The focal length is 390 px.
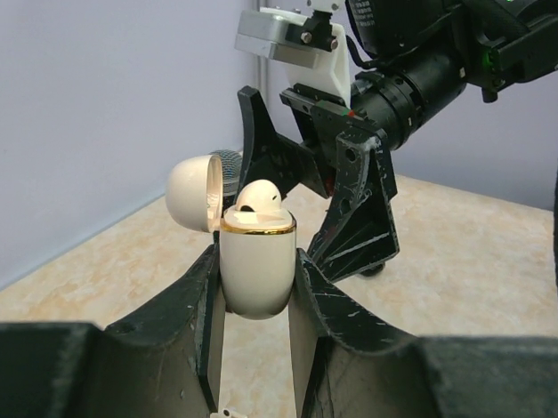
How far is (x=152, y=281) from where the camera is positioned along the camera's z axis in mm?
578

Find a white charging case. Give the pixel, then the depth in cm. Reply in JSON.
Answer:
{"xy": [256, 270], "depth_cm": 10.3}

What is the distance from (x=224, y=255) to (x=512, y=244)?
2.303 feet

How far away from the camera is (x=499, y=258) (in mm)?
642

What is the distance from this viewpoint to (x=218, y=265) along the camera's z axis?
0.388ft

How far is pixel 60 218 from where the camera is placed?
64.2cm

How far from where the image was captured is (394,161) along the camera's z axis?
950mm

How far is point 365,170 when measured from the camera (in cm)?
21.6

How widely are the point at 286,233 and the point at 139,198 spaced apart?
73.5 centimetres

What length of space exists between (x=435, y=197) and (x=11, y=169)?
768 mm

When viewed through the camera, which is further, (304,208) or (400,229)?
(304,208)

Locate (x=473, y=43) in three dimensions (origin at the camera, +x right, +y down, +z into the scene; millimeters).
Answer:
(135, -116, 275)

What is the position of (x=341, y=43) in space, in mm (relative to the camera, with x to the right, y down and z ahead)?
(36, -96, 224)

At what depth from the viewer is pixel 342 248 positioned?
0.835 feet

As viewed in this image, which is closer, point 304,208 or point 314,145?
point 314,145

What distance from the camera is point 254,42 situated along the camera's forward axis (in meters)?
0.221

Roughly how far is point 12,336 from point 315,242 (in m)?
0.220

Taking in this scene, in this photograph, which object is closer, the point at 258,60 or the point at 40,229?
the point at 40,229
